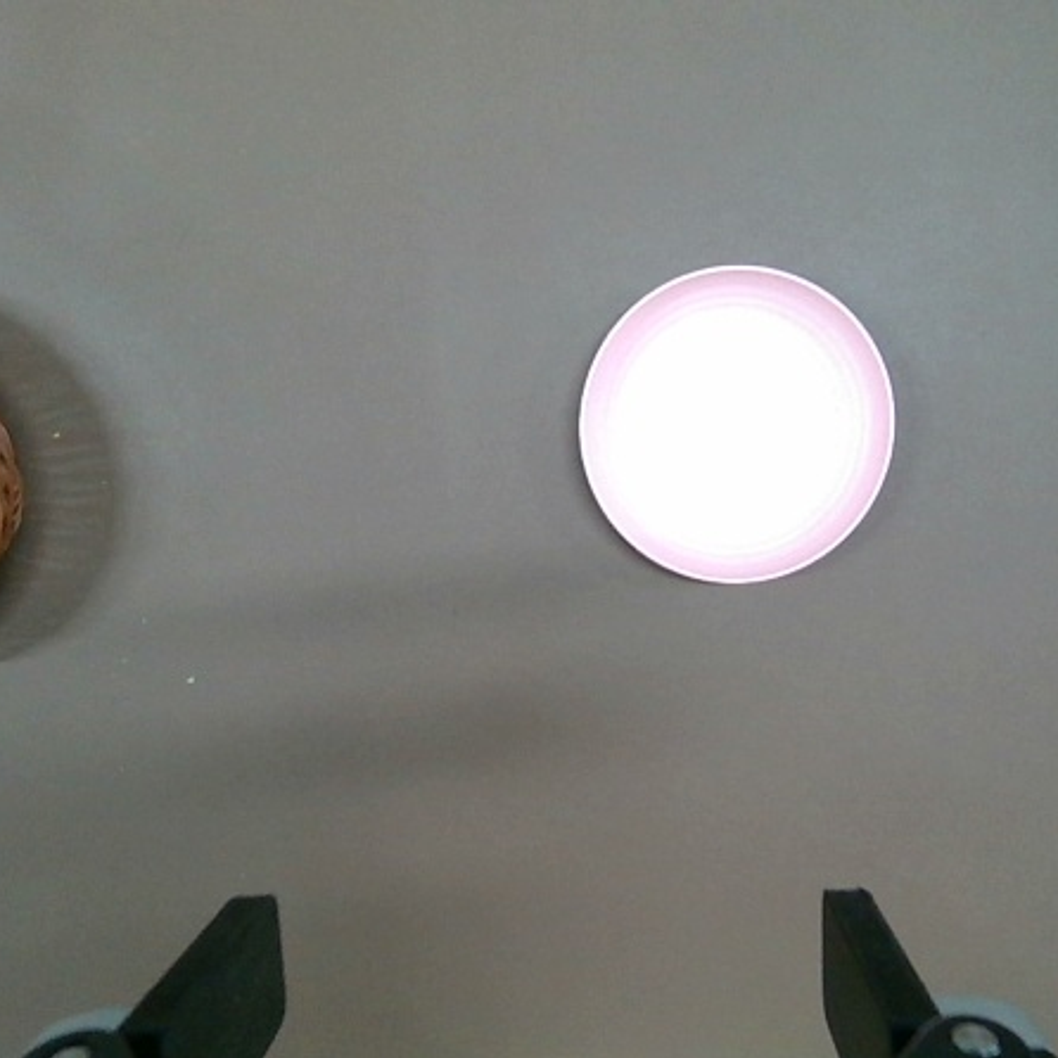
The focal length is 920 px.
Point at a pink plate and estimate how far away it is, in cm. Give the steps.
Position in the image: (736, 404)
Endpoints: (737, 266), (737, 582)
Apparent size = 582 − 266 = 316 px
Actual size ≈ 19.6 cm
Distance = focal length × actual size / apparent size = 920 × 19.6 / 316 = 57.1 cm
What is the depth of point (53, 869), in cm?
65.0
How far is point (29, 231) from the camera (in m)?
0.584
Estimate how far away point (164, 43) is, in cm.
56.4
